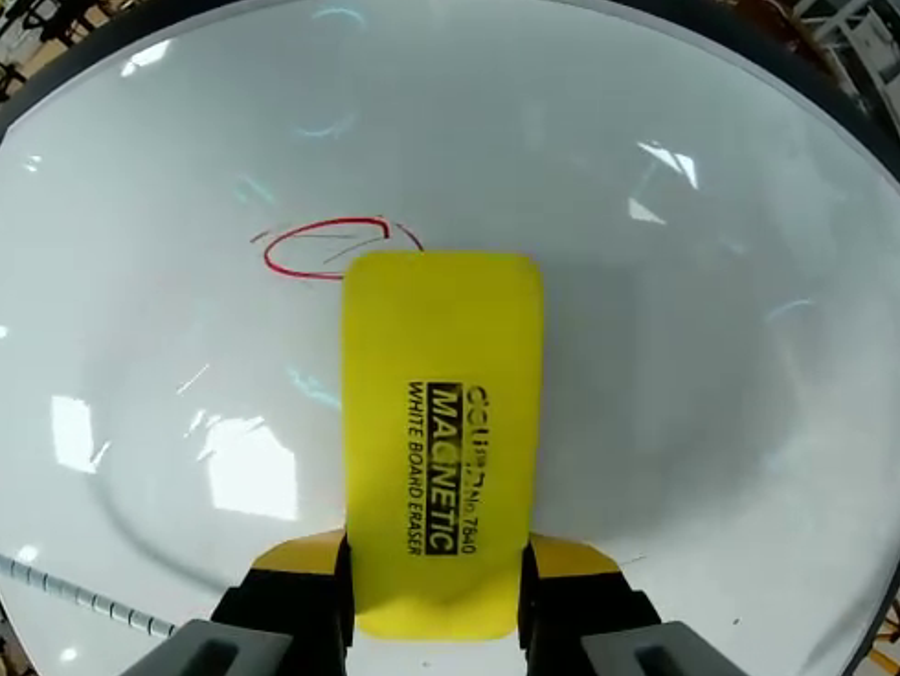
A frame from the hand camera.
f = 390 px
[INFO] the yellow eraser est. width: 4.3 cm
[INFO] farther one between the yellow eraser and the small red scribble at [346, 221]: the small red scribble
